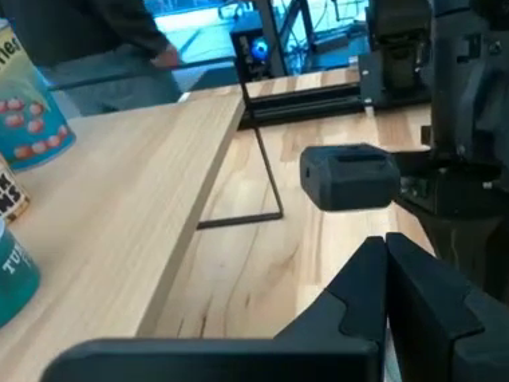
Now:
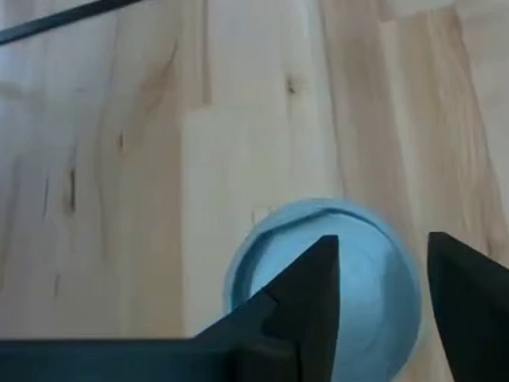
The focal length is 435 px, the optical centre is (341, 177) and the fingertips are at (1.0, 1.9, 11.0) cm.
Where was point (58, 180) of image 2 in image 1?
[192, 320]
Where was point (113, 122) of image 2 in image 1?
[243, 288]
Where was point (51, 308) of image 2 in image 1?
out of view
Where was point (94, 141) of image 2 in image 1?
[226, 299]
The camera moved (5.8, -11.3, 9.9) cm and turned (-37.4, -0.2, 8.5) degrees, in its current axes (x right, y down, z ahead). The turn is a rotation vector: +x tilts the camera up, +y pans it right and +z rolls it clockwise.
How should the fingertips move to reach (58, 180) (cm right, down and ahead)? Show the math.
Same point in image 1: (192, 320)
Lens distortion: small
Corrected for the turn = (192, 320) rotated by (37.4, 0.2, -8.5) degrees = (196, 48)
Parallax in x = 196 - 58 = 138 px
Pixels from centre = 196 - 341 = -145 px
Depth = (focal length * move right - pixels from centre * move ahead) / parallax = (435 * 5.8 - (-145) * 9.9) / 138 = (2523 - (-1435.5)) / 138 = 3958.5 / 138 = 28.7 cm
Right of the camera ≈ -18.9 cm
Down from the camera ≈ 0.2 cm
Offset = (right, down, depth) - fingertips = (-18.9, 0.2, 28.7) - (1.0, 1.9, 11.0) = (-19.9, -1.7, 17.7) cm
Between the fingers? no
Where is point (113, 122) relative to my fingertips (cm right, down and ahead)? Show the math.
Same point in image 1: (243, 288)
Lens distortion: small
Corrected for the turn = (243, 288) rotated by (37.4, 0.2, -8.5) degrees = (236, 7)
Parallax in x = 236 - 113 = 123 px
Pixels from centre = 236 - 341 = -105 px
Depth = (focal length * move right - pixels from centre * move ahead) / parallax = (435 * 5.8 - (-105) * 9.9) / 123 = (2523 - (-1039.5)) / 123 = 3562.5 / 123 = 29.0 cm
Right of the camera ≈ -15.4 cm
Down from the camera ≈ -3.6 cm
Offset = (right, down, depth) - fingertips = (-15.4, -3.6, 29.0) - (1.0, 1.9, 11.0) = (-16.4, -5.5, 18.0) cm
Between the fingers? no
